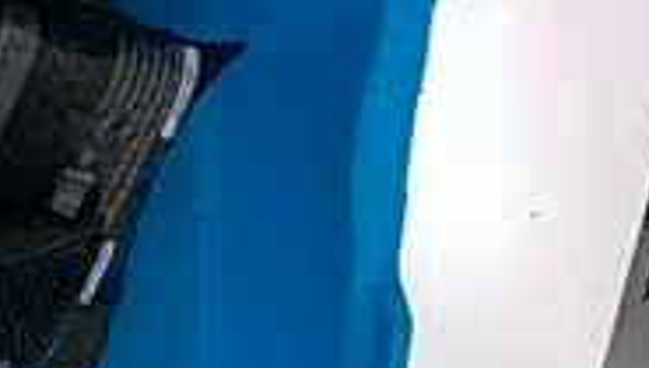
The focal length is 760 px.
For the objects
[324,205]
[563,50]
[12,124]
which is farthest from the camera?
[563,50]

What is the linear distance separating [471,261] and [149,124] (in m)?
0.175

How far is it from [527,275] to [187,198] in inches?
6.32

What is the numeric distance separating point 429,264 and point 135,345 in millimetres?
112

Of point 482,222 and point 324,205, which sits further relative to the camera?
point 482,222

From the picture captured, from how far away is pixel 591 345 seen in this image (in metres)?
0.372

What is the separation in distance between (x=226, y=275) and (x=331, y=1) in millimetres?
104

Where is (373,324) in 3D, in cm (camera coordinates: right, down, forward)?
(1.2, 3.5, 19.4)

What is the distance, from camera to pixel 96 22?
0.156m

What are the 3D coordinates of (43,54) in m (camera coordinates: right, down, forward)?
(-0.055, -0.026, 0.148)

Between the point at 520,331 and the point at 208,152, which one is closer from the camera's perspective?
the point at 208,152

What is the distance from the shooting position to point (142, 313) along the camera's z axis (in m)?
0.249

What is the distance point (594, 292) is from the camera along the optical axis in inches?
13.90

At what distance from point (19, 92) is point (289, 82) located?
0.064 meters

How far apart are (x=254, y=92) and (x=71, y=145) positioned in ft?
0.183

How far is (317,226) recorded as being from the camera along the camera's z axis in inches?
7.62

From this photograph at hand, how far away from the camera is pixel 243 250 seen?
0.744ft

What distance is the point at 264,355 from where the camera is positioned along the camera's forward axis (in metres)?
0.232

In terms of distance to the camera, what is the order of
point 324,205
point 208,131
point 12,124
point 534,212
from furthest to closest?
point 534,212 → point 208,131 → point 324,205 → point 12,124

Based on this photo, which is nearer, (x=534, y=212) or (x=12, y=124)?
(x=12, y=124)

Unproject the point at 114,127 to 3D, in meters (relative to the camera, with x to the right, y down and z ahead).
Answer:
(-0.045, -0.012, 0.163)

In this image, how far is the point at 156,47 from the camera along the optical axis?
0.161 m

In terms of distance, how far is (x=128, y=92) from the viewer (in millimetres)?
160
